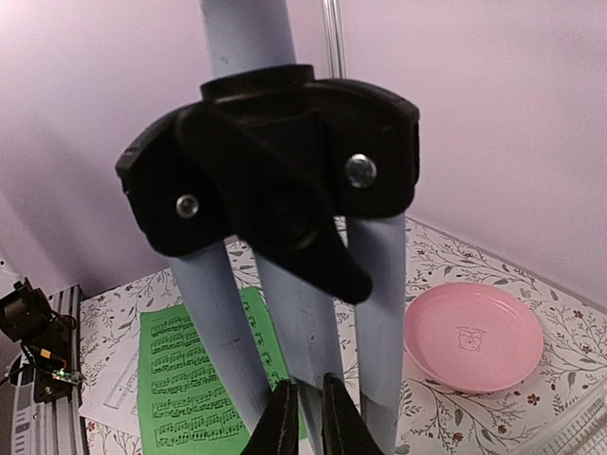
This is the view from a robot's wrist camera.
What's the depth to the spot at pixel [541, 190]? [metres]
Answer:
roughly 0.443 m
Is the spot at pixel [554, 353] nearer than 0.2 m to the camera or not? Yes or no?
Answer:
no
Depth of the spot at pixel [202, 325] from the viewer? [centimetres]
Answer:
roughly 7.1 cm
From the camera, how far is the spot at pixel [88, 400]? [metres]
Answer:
roughly 0.331 m
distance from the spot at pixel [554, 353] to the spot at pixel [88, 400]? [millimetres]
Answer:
roughly 640 mm
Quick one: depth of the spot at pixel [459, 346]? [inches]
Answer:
roughly 14.6 in
